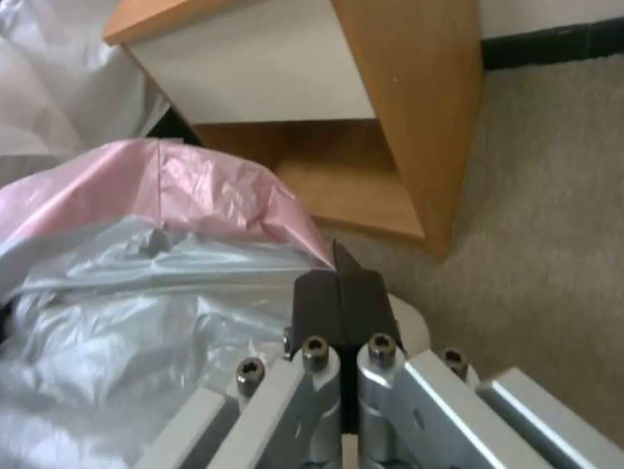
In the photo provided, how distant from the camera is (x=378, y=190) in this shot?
58.0 centimetres

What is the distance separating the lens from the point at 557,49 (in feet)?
1.823

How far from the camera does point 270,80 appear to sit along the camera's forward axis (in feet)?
1.272

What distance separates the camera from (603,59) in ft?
1.743

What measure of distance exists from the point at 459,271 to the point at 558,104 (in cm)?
26.5

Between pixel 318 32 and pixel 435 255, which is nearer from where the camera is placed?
pixel 318 32

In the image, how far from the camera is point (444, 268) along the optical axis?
0.554 m

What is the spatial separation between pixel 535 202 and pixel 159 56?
0.576m

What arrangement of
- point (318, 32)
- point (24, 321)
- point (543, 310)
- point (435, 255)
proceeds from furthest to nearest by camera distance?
point (435, 255), point (543, 310), point (318, 32), point (24, 321)

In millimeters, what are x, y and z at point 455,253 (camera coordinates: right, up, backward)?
(238, -23, -553)

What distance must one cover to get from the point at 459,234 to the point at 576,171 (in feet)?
0.581

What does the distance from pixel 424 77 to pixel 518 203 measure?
0.768ft

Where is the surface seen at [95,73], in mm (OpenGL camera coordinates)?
(-341, 190, -516)

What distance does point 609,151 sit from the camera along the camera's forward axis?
19.12 inches

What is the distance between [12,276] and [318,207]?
1.617ft

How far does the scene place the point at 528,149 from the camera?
0.546 metres

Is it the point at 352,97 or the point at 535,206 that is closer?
the point at 352,97

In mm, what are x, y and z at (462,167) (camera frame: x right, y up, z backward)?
(265, 89, -587)

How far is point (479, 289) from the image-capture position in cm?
51.5

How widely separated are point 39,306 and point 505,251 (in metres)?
0.560

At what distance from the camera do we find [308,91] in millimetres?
377

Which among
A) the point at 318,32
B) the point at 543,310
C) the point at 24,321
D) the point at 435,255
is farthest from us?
the point at 435,255
